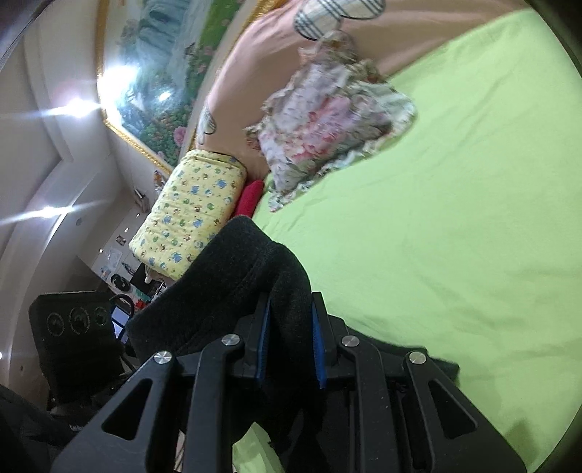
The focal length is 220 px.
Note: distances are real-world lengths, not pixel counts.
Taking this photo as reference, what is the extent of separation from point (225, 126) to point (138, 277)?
8.361 ft

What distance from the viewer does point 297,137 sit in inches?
17.75

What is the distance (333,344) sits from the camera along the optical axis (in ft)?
0.242

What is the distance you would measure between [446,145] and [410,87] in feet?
0.641

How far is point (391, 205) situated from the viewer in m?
0.245

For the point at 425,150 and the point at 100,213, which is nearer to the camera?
the point at 425,150

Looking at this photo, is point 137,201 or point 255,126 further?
point 137,201

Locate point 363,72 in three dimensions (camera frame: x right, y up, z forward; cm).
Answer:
(14.3, 32.1, 32.2)

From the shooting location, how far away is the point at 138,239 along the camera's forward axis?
70.9 centimetres

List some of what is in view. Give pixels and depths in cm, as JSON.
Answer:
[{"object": "black pants", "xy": [226, 287], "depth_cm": 10.0}, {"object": "yellow rolled quilt", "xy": [189, 215], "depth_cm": 70.7}, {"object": "red cushion", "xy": [249, 198], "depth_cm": 74.1}]

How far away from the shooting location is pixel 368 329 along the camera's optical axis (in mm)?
175

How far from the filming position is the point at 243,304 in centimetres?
10.3

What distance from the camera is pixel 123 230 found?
7.942 feet

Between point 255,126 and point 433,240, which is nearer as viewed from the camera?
point 433,240

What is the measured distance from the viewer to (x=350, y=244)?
0.273 meters

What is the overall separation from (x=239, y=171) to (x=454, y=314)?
78.3 centimetres

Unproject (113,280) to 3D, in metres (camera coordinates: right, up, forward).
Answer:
(-2.259, -0.513, 2.200)

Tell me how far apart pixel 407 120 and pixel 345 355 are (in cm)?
36.0
